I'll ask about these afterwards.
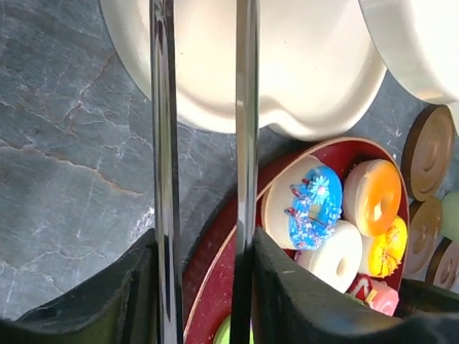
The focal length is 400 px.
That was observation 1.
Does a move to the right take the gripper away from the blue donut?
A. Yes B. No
B
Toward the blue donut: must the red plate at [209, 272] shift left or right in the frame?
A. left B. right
B
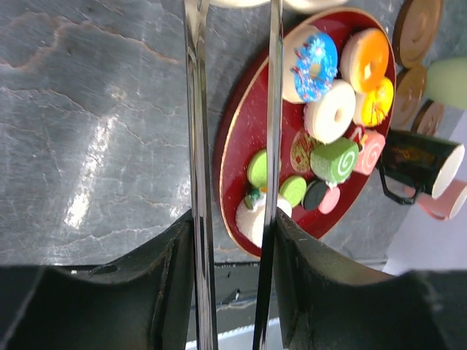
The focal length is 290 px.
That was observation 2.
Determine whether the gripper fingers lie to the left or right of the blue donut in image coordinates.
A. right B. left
B
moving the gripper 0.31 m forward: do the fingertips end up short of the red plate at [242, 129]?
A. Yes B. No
B
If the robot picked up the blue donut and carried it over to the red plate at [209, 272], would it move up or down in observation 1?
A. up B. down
B
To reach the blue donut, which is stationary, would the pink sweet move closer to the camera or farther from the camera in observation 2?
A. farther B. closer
B
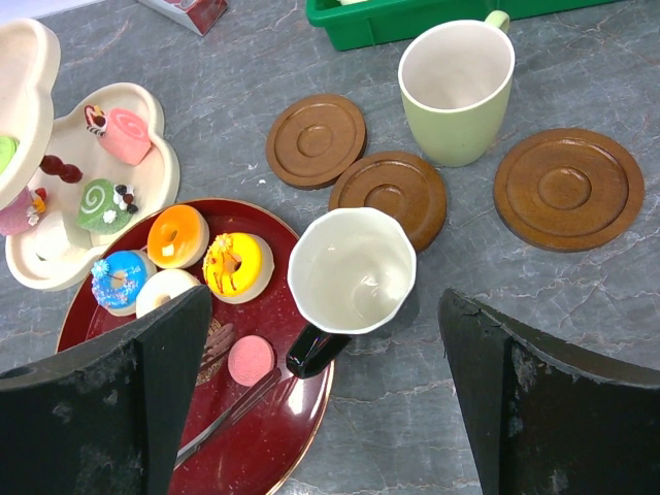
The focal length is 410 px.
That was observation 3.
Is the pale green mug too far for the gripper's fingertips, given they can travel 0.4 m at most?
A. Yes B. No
B
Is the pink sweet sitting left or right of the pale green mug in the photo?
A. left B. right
A
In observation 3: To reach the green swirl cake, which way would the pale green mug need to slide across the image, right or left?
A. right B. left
B
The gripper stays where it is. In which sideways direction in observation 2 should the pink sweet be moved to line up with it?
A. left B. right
A
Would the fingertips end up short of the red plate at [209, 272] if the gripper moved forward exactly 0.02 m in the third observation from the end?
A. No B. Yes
B
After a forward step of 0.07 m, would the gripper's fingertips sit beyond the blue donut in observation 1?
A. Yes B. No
B
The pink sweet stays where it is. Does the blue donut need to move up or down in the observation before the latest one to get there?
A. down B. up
A
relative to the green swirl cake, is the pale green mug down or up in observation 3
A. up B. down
A
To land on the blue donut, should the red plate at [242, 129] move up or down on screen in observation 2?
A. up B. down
A
